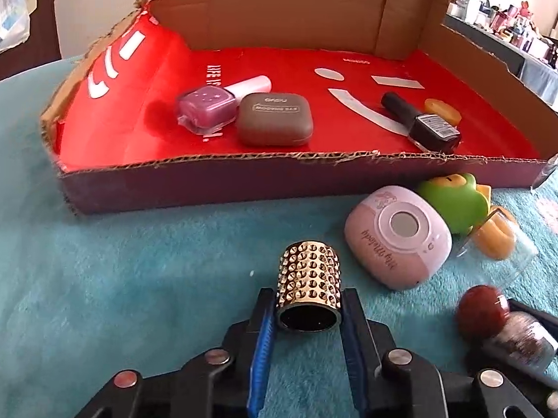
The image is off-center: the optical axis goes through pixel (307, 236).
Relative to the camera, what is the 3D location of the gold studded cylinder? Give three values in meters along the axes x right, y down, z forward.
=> (0.001, 0.022, 0.111)
